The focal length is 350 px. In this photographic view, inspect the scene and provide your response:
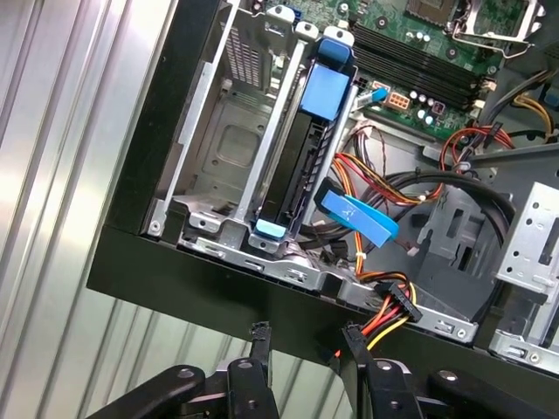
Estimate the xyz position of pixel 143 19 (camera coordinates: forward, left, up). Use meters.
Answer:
(0.333, 0.132, 0.189)

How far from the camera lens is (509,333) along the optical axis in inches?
8.70

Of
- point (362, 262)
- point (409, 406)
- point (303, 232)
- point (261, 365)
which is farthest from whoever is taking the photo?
point (303, 232)

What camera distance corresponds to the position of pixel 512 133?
354 millimetres

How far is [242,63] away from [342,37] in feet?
0.362

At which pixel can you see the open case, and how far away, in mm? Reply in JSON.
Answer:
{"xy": [217, 288], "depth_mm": 182}

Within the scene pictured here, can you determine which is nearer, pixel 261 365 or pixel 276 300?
pixel 261 365

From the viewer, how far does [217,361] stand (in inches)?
14.31

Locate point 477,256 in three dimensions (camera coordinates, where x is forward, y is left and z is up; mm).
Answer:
(341, -197, -42)

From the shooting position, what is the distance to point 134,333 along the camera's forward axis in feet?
1.168

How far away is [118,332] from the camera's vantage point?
0.355 m

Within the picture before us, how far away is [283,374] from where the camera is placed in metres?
0.370

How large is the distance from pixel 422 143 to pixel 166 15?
0.933 feet

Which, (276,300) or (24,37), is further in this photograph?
(24,37)

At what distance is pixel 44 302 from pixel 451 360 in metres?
0.370

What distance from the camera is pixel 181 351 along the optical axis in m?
0.360

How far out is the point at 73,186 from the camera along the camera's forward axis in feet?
1.119

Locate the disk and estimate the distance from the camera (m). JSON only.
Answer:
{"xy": [305, 166], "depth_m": 0.201}

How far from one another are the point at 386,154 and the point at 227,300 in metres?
0.243
